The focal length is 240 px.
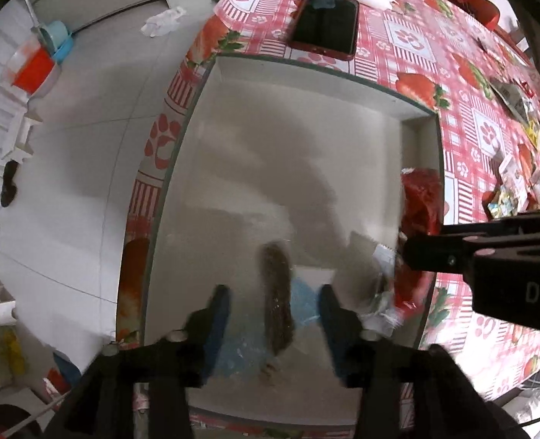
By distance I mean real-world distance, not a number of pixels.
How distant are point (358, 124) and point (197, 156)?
0.145m

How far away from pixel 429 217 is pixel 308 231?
91 mm

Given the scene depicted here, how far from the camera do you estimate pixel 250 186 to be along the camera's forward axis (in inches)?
7.24

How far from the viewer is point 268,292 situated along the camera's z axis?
16.5cm

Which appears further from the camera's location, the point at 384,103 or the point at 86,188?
the point at 86,188

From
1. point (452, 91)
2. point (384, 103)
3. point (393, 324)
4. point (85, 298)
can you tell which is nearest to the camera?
point (393, 324)

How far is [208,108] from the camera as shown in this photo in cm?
18.7

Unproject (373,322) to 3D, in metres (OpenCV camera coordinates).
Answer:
(0.081, 0.080, 0.160)

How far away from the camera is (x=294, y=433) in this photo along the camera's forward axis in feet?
0.518

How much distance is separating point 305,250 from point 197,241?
8.4 cm

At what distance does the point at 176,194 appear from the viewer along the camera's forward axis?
0.171m

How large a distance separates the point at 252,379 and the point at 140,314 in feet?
0.341

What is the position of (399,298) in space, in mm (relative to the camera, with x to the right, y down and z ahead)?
(85, 51, 132)

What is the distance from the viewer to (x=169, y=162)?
0.154 metres

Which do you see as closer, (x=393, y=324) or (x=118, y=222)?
(x=393, y=324)

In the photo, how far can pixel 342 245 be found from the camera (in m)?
0.179

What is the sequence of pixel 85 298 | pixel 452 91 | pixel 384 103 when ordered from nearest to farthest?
pixel 384 103 < pixel 452 91 < pixel 85 298

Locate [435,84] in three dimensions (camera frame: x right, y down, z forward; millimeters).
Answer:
(208, -177, 209)

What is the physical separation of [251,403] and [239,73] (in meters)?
0.295

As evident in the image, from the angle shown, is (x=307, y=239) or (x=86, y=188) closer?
(x=307, y=239)

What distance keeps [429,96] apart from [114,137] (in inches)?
40.85

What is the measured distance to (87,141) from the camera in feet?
2.593

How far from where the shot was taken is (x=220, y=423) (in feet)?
0.524
